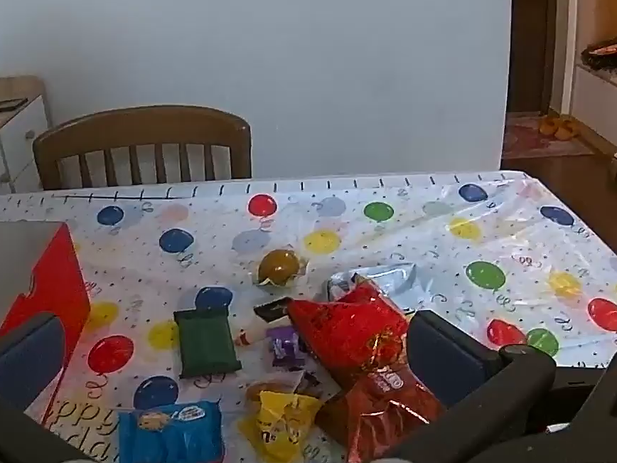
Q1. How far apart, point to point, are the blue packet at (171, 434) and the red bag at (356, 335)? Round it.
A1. That's roughly 16cm.

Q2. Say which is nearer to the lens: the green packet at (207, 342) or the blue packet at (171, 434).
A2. the blue packet

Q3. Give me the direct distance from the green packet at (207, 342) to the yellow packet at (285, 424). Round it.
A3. Around 14cm, point to point.

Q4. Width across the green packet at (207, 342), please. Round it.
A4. Approximately 5cm.

